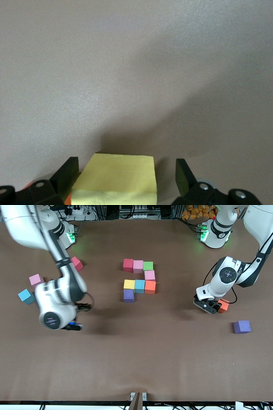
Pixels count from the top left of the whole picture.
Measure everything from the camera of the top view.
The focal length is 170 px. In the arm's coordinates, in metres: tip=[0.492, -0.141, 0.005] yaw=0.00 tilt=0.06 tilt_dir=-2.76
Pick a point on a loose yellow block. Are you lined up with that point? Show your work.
Loose yellow block: pixel (115, 179)
Going straight down, the gripper lands at: (127, 166)
Error right in the image ≈ -0.005 m
Error up in the image ≈ 0.005 m (measured in the arm's xy plane; from this camera angle, the point appears below the landing spot)
Image right, in the arm's axes = (cos(yaw), sin(yaw)) = (cos(0.00), sin(0.00)) = (1.000, 0.000)
Image up, in the arm's axes = (-sin(yaw), cos(yaw)) = (0.000, 1.000)
Move = error right · image right + error up · image up = -0.005 · (1.000, 0.000) + 0.005 · (0.000, 1.000) = (-0.005, 0.005) m
Target = tip + move = (0.492, -0.141) + (-0.005, 0.005) = (0.487, -0.136) m
Distance to move = √((-0.005)² + 0.005²) = 0.007 m
Lined up (within 0.02 m)? 0.007 < 0.02, so yes
